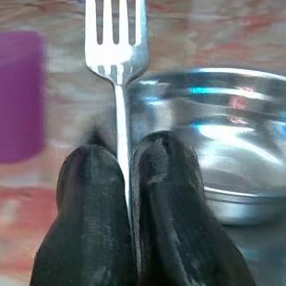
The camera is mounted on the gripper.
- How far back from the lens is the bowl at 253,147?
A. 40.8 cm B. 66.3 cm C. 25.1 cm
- C. 25.1 cm
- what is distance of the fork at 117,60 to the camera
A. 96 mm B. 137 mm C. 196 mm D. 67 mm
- B. 137 mm
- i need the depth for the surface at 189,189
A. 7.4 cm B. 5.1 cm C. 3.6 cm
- A. 7.4 cm
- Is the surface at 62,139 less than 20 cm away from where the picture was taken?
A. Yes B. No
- B. No
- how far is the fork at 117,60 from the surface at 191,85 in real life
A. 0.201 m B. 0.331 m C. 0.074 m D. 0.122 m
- D. 0.122 m
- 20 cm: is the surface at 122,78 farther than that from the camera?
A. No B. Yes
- A. No
